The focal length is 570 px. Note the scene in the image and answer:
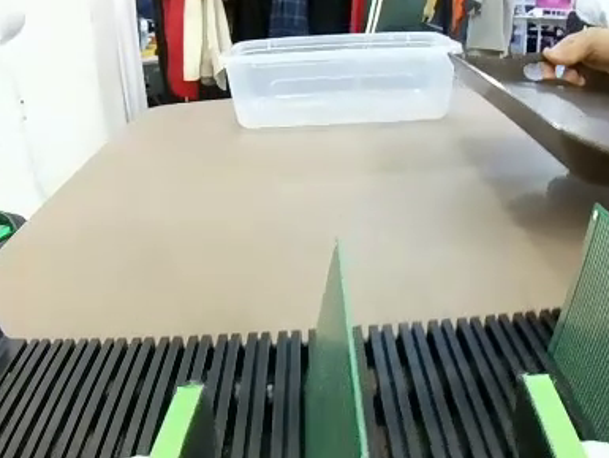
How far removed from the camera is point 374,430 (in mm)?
224

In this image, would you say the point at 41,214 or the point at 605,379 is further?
the point at 41,214

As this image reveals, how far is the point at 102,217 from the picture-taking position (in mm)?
512

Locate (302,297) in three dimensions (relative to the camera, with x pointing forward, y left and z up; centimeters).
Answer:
(36.1, 0.1, -4.3)

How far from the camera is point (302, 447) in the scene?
0.722 feet

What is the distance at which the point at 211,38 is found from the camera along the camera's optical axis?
6.351 ft

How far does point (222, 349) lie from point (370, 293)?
4.61 inches

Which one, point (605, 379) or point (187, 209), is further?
point (187, 209)

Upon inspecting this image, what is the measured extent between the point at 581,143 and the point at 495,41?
307.4 cm

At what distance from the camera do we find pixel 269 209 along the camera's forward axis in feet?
1.65

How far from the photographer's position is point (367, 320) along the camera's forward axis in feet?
1.09

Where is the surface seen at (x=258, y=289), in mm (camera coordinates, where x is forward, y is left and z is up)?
(374, 31, -40)

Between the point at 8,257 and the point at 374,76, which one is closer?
the point at 8,257

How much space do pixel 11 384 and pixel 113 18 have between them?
199.1 centimetres

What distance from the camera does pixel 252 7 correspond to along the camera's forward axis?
1.89m

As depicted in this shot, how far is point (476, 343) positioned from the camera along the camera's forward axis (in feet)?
0.89

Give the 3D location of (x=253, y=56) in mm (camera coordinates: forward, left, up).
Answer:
(707, 67, 220)

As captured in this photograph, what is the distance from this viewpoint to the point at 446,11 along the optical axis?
330.6cm

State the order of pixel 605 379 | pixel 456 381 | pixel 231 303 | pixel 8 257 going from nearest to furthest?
pixel 605 379 → pixel 456 381 → pixel 231 303 → pixel 8 257

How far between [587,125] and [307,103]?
0.38 meters

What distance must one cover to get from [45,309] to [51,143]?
177.9 cm

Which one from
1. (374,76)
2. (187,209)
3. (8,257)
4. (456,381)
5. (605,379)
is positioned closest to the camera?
(605,379)

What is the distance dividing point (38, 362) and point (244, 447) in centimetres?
13.0
